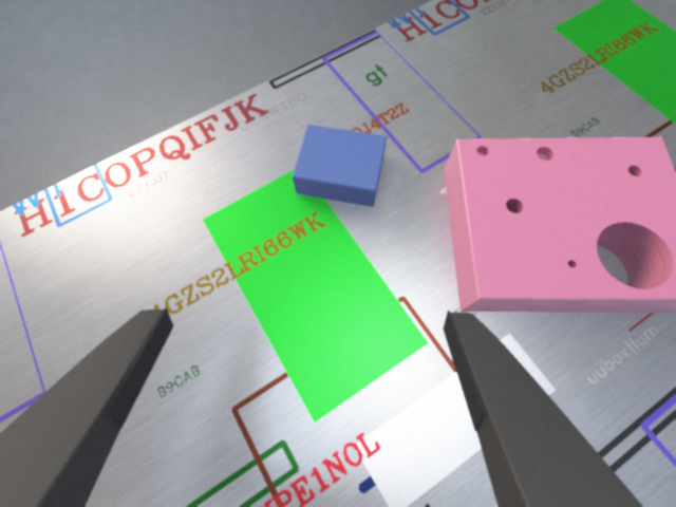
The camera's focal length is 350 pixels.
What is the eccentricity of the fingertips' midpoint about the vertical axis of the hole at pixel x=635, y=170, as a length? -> 20.0 cm.
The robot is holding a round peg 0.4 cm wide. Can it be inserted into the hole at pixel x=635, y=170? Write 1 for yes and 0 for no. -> 1
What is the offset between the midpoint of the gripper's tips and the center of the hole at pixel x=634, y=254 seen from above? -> 16.7 cm.
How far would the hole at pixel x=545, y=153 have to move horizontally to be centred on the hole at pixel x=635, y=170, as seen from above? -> 4.9 cm.
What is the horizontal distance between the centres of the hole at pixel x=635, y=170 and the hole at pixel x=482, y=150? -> 8.4 cm.
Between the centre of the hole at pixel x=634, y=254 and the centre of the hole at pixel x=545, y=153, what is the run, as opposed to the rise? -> 7.1 cm.
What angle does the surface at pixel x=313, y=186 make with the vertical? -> 1°.
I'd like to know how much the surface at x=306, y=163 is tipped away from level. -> 0°.
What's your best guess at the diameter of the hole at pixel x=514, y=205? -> 0.9 cm.
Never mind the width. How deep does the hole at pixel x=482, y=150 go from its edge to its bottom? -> 0.6 cm.
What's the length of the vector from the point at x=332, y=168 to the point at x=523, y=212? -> 11.2 cm.
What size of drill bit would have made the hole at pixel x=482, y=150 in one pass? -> 0.7 cm.
